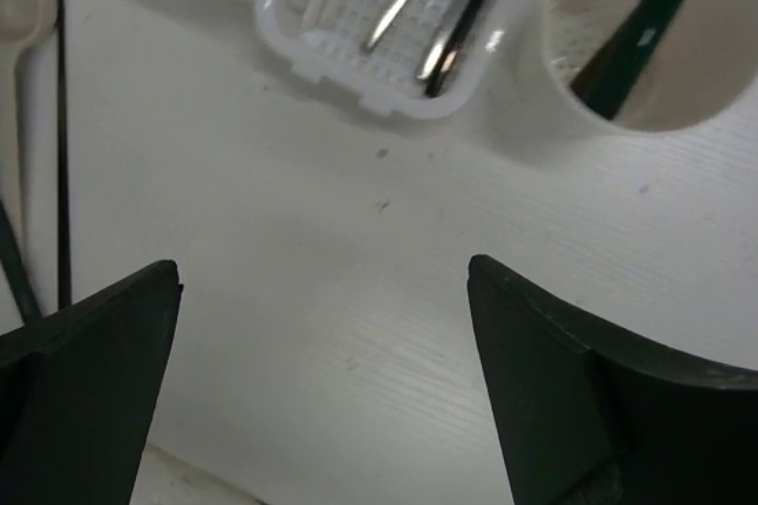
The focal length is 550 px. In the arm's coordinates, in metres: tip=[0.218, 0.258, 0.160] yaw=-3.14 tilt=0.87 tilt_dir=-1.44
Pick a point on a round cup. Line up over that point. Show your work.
Round cup: pixel (713, 51)
Spot straight below the gripper: (374, 233)
Error right in the image ~ 0.136 m
Error up in the image ~ 0.074 m
Image right, in the arm's axes = (cos(yaw), sin(yaw)) = (cos(-3.14), sin(-3.14)) = (-1.000, -0.002)
Image up, in the arm's axes = (-sin(yaw), cos(yaw)) = (0.002, -1.000)
Move = error right * image right + error up * image up = 0.136 * (-1.000, -0.002) + 0.074 * (0.002, -1.000) = (-0.136, -0.074) m
New position = tip + move = (0.218, 0.258) + (-0.136, -0.074) = (0.082, 0.184) m
Distance to move = sqrt((-0.136)**2 + (-0.074)**2) = 0.155 m
Lined up before the move (within 0.02 m)? 0.155 >= 0.02, so no
